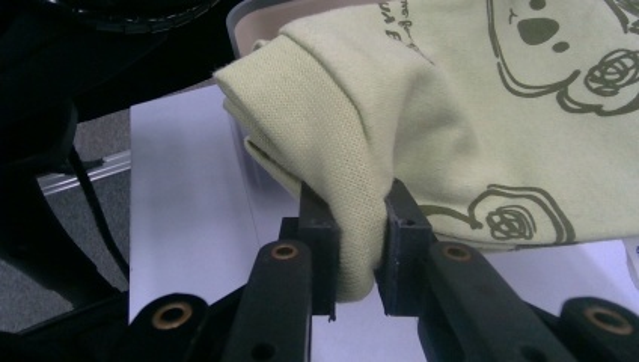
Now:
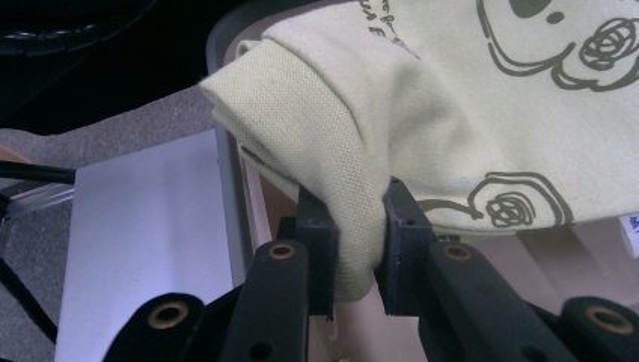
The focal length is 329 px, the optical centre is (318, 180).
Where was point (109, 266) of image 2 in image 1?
[158, 155]
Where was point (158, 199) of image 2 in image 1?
[187, 121]
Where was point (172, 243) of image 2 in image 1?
[198, 142]
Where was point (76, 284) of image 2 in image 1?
[138, 164]
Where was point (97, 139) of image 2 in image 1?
[93, 136]
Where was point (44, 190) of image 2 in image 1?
[43, 180]
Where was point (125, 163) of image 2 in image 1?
[164, 103]
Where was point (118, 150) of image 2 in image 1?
[113, 145]
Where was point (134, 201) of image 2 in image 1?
[172, 122]
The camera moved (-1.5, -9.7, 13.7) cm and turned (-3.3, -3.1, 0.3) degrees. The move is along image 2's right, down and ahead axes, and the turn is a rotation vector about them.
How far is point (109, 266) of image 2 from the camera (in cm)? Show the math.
In image 1: (158, 155)
Lens distortion: small
Corrected for the turn = (158, 155) rotated by (3.3, 3.1, -0.3) degrees = (178, 137)
Parallax in y = 137 - 266 = -129 px
Pixels from centre = 137 - 180 = -43 px
Depth = (focal length · move down - pixels from centre · move ahead) / parallax = (329 · (-9.7) - (-43) · 13.7) / (-129) = (-3191.3 - (-589.1)) / (-129) = -2602.2 / (-129) = 20.2 cm
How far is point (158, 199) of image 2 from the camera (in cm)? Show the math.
In image 1: (187, 121)
Lens distortion: small
Corrected for the turn = (187, 121) rotated by (3.3, 3.1, -0.3) degrees = (205, 103)
Parallax in y = 103 - 199 = -96 px
Pixels from centre = 103 - 180 = -77 px
Depth = (focal length · move down - pixels from centre · move ahead) / parallax = (329 · (-9.7) - (-77) · 13.7) / (-96) = (-3191.3 - (-1054.9)) / (-96) = -2136.4 / (-96) = 22.3 cm
